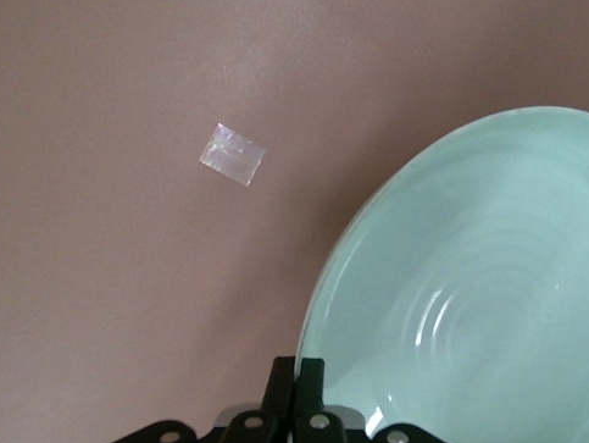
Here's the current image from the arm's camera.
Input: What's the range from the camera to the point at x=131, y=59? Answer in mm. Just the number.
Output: 244
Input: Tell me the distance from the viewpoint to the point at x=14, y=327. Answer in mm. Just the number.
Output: 292
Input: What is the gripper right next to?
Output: The gripper is at the rim of a pale green, shiny round dish.
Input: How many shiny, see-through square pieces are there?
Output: There is one.
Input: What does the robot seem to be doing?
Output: Gripping a dish by its edge
